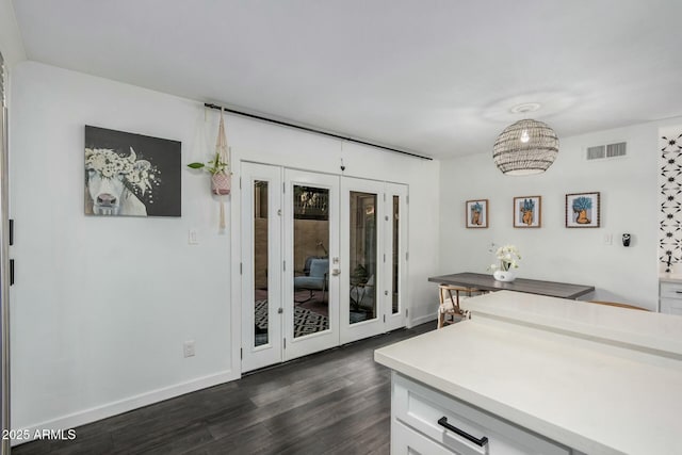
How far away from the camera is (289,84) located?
2.41m

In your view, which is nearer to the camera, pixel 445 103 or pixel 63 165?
pixel 63 165

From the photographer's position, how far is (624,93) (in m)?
2.49

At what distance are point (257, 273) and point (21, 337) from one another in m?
1.61

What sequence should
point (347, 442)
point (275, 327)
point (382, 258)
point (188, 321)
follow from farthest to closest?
point (382, 258) → point (275, 327) → point (188, 321) → point (347, 442)

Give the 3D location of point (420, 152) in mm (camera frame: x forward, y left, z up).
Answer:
(4469, -1075, 1010)

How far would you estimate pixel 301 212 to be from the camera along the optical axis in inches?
134

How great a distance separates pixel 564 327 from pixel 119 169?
2.82 metres

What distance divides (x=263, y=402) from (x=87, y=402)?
3.89 feet

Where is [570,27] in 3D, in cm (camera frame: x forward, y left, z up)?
(169, -117, 102)

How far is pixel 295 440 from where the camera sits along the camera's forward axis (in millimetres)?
2105

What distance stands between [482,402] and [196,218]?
2453 millimetres

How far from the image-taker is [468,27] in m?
1.71

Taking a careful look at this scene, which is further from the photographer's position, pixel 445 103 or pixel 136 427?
pixel 445 103

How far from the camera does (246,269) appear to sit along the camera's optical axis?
302cm

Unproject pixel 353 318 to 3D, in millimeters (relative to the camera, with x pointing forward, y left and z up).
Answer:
(3895, -145, -1069)

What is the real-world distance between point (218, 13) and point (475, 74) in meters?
1.62

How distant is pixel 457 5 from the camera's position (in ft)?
5.07

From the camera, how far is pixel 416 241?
4.56 m

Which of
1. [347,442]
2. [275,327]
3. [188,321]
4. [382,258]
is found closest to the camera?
[347,442]

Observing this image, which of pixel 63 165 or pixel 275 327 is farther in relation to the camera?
pixel 275 327

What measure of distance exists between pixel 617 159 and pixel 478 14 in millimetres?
2784

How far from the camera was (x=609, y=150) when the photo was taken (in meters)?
3.40
